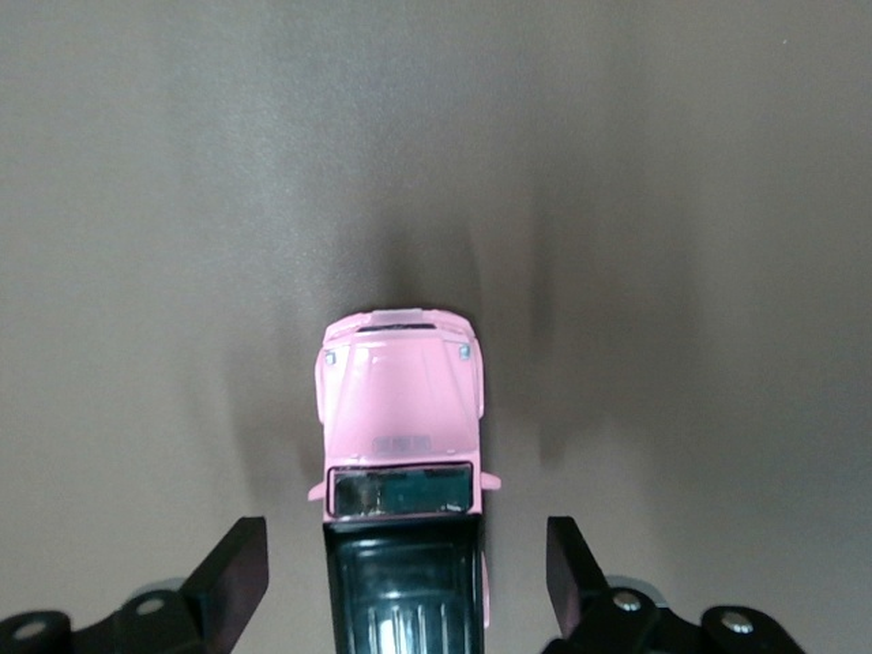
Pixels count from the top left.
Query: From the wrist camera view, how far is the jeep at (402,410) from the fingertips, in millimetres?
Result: approx. 48 mm
